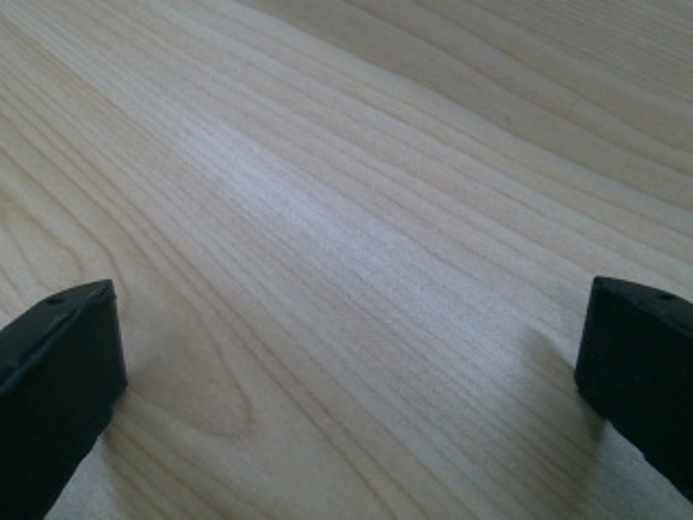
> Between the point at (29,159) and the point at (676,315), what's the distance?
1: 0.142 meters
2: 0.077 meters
1
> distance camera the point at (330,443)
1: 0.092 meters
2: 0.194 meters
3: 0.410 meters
1
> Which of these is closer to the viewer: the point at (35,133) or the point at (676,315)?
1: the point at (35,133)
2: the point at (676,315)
2
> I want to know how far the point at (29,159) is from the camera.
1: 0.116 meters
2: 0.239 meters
1
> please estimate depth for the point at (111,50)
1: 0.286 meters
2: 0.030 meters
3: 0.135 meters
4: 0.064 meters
3
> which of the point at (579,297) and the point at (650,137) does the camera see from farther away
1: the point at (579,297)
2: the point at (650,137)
2
